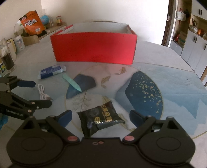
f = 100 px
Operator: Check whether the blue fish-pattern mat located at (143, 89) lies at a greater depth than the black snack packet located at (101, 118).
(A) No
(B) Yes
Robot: (B)
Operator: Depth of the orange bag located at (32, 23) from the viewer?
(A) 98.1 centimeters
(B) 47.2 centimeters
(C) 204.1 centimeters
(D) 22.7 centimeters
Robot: (B)
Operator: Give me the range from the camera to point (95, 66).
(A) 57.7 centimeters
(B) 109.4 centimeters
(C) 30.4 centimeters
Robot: (C)
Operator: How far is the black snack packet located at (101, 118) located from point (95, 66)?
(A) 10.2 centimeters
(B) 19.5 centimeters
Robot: (B)
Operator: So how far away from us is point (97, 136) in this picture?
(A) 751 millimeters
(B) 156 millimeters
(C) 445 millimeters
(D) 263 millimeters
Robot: (B)
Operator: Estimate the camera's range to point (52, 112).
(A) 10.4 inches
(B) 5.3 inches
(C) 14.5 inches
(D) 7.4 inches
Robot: (D)
